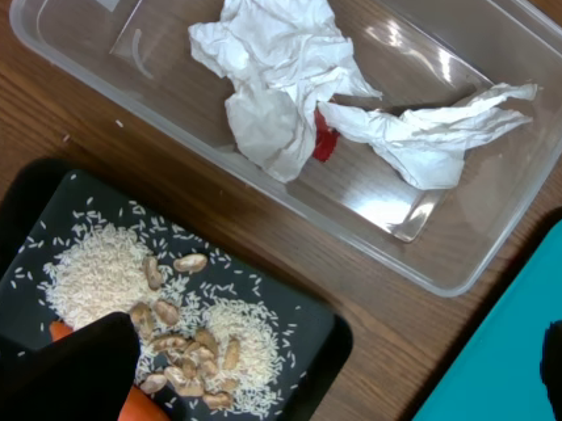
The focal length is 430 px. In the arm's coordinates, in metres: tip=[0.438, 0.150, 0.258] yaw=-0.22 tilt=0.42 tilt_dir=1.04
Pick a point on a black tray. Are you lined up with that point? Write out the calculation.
Black tray: pixel (8, 335)
Spot straight below the gripper: (302, 222)
Offset right in the picture ≈ -0.226 m
Offset up in the picture ≈ -0.099 m
Picture right, in the arm's axes = (cos(yaw), sin(yaw)) = (cos(-0.22), sin(-0.22)) = (0.976, -0.218)
Picture up, in the arm's axes = (-sin(yaw), cos(yaw)) = (0.218, 0.976)
Move = offset right × picture right + offset up × picture up = -0.226 × (0.976, -0.218) + (-0.099) × (0.218, 0.976) = (-0.242, -0.047) m
New position = tip + move = (0.438, 0.150) + (-0.242, -0.047) = (0.196, 0.103) m
Distance to move = √((-0.242)² + (-0.047)²) = 0.247 m
Lined up (within 0.02 m)? 0.247 ≥ 0.02, so no
